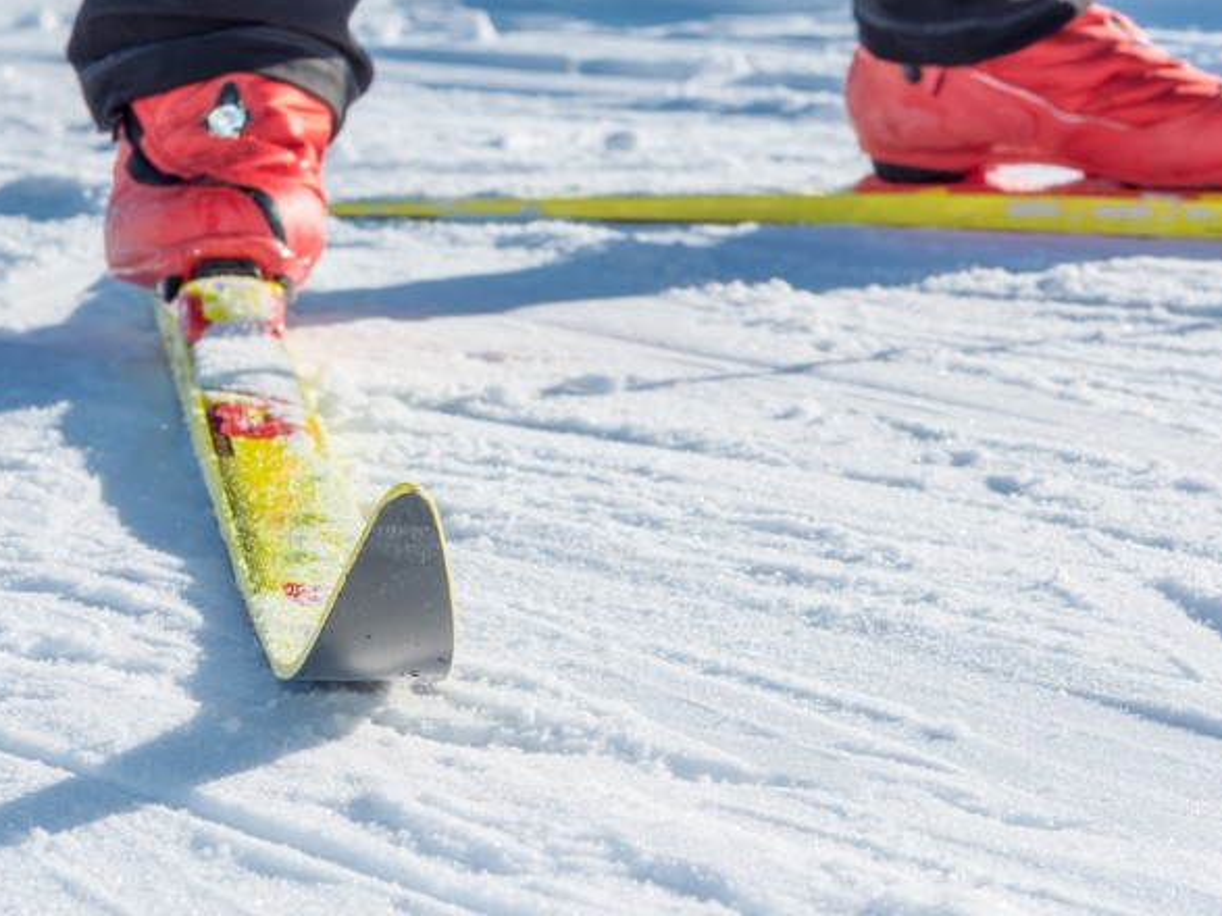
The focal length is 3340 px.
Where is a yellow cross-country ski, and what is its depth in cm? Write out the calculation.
Pixel: (302, 502)
Edge pixels: (184, 286), (400, 677)
Span in pixels = √((400 - 184)² + (677 - 286)²) = 447 px
Real span ≈ 20.4 cm
Depth = focal length · real span / span in pixels = 3340 · 20.4 / 447 = 152.4 cm
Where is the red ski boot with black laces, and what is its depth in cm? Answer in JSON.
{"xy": [1077, 117], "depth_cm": 216.1}
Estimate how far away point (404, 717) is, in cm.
138.2
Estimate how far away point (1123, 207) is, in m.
2.135
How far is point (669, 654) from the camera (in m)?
1.444
